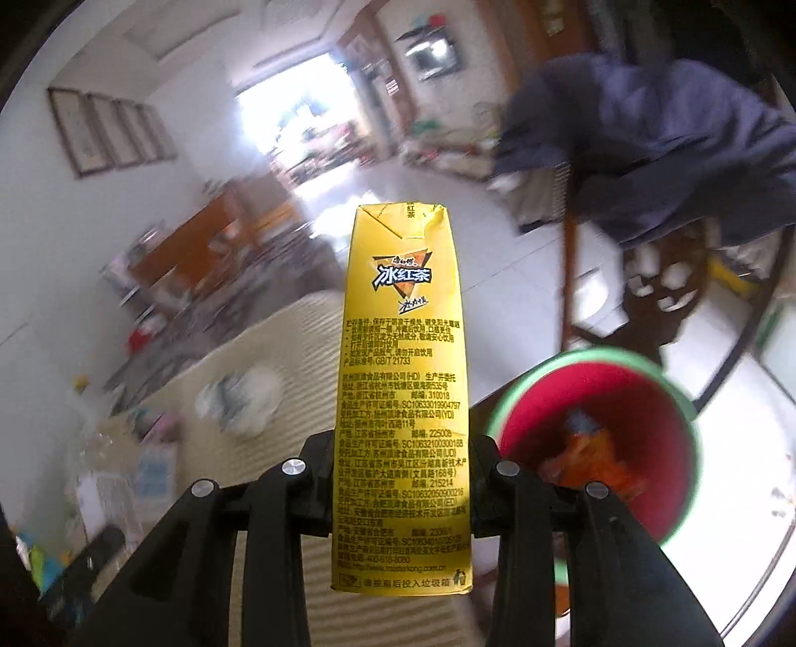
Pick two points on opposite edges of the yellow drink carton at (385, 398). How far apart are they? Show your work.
Real span ≈ 3.5 cm
Opposite edges: (337, 398), (468, 400)
Span in the image = √((468 − 337)² + (400 − 398)²) = 131 px
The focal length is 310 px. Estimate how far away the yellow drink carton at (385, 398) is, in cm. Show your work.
Distance = focal length × real span ÷ span in the image = 310 × 3.5 ÷ 131 = 8.3 cm
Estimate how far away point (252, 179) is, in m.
2.91
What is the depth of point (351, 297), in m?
0.09
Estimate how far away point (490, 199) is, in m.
2.11
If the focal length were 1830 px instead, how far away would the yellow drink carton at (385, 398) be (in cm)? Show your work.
Distance = focal length × real span ÷ span in the image = 1830 × 3.5 ÷ 131 = 48.9 cm
